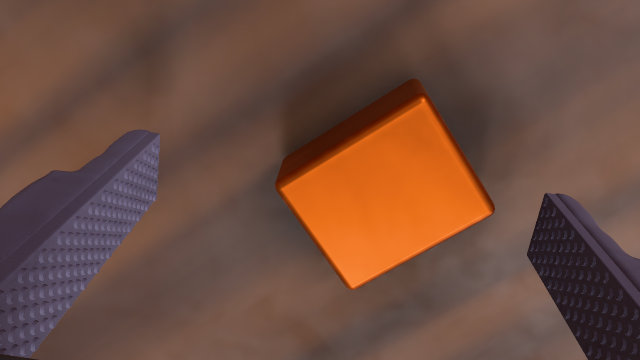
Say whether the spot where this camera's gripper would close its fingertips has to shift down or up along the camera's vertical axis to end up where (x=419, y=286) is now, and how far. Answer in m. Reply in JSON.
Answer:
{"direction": "down", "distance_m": 0.038}

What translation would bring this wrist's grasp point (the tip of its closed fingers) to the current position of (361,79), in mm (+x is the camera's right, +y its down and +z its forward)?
(6, -42, 15)

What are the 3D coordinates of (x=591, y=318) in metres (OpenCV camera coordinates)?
(0.070, 0.036, 0.158)

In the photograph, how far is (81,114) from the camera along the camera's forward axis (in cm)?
23.3

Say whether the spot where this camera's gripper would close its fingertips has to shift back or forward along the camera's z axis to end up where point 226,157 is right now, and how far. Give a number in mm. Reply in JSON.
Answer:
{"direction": "forward", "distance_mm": 28}

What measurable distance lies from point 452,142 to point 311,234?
5.7cm

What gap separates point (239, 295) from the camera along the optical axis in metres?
0.257

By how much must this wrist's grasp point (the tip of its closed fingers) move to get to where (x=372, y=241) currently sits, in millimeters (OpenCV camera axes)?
(9, 16, 4)

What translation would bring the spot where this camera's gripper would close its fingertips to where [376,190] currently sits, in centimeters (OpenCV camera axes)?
(1.0, -0.2, -0.3)

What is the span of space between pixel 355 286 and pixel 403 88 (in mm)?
72

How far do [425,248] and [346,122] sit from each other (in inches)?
2.07

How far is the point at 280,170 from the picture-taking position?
8.58 inches

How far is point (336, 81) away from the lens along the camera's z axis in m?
0.223

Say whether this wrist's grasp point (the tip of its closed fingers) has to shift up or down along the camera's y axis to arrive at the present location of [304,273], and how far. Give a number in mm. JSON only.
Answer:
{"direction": "down", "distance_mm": 33}

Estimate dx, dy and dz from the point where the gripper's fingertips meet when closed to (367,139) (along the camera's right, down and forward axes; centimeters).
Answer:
(0.6, -1.8, -0.9)

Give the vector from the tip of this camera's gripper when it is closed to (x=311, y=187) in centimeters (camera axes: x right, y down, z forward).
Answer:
(-1.2, -0.3, -0.2)

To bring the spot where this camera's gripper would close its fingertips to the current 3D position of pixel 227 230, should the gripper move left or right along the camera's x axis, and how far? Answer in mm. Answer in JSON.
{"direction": "left", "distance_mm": 47}

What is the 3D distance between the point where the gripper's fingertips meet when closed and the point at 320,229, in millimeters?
15

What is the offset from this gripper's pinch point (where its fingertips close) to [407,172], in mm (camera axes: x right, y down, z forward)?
(20, -8, -5)

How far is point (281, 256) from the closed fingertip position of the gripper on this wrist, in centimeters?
5.5
